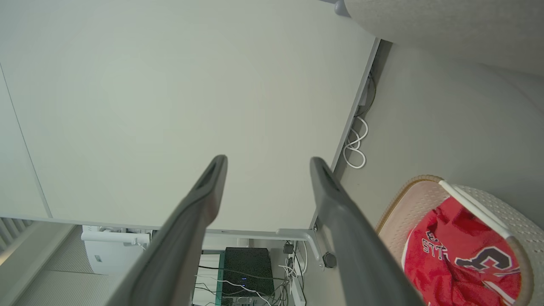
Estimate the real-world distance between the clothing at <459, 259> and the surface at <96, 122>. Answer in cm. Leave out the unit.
101.1
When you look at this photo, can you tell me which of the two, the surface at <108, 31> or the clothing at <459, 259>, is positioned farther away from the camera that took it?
surface at <108, 31>
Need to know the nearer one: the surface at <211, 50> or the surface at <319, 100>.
surface at <211, 50>
